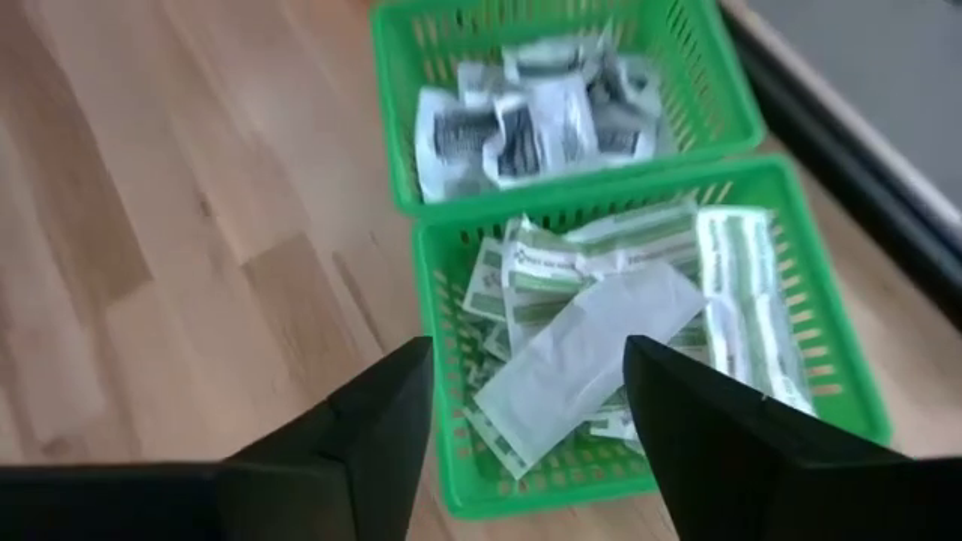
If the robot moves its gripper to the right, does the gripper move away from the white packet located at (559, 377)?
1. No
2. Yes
1
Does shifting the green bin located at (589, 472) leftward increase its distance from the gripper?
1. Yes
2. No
2
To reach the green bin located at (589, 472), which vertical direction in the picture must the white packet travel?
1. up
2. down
2
